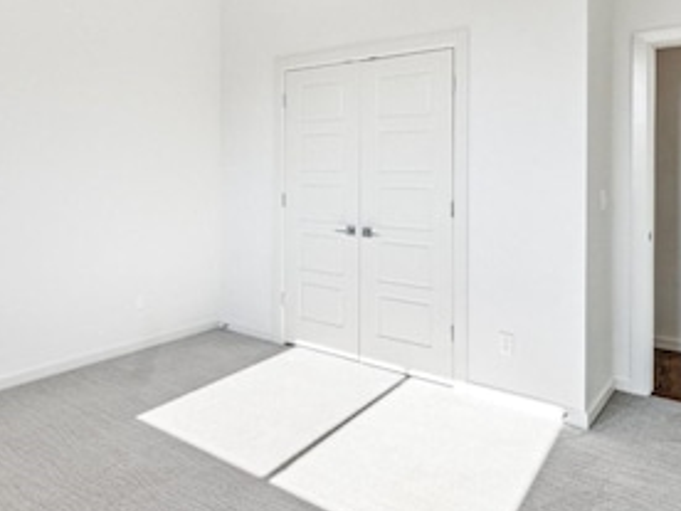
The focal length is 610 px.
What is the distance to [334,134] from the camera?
4222 mm

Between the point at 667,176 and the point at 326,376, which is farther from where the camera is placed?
the point at 667,176

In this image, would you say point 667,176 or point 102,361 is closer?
point 102,361

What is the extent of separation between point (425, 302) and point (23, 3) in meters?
3.08

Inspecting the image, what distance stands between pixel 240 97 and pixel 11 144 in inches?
75.1

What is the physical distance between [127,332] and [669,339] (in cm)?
397

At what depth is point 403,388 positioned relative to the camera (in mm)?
3935

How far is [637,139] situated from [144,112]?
3131mm

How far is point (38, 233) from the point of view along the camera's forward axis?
3504 millimetres

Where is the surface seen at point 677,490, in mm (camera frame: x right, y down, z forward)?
(1303, 912, 3000)

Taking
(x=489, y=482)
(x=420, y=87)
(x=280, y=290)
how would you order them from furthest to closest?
1. (x=280, y=290)
2. (x=420, y=87)
3. (x=489, y=482)

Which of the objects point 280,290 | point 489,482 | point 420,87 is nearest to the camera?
point 489,482

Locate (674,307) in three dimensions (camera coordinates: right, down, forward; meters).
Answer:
(2.32, 0.30, 5.12)

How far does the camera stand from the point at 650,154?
397cm

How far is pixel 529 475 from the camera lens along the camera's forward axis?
3.01m

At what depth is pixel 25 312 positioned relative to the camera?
3.50m

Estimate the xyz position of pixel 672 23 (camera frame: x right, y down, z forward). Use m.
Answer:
(1.83, -1.36, 3.76)

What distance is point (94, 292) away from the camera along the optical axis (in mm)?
3932

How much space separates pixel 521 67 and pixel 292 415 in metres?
2.27

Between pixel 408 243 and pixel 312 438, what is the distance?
1.42 m

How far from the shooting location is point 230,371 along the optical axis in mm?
3985

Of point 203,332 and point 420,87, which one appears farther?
point 203,332

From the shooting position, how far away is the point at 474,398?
3.84 meters
